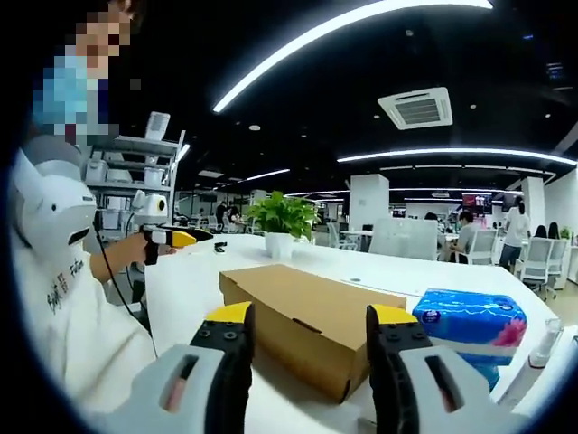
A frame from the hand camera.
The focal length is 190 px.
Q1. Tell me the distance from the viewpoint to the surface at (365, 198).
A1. It's roughly 577.6 centimetres from the lens.

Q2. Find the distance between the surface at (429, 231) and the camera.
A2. 100.8 centimetres or so.

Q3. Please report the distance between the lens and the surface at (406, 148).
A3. It's 340.2 centimetres away.

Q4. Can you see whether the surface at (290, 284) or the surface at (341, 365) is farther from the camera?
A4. I think the surface at (290, 284).

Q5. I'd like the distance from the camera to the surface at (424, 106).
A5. The depth is 177.4 centimetres.

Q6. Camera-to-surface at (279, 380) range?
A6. I'd estimate 17.4 centimetres.

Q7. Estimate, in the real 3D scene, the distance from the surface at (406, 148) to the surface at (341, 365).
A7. Best guess: 422.9 centimetres.

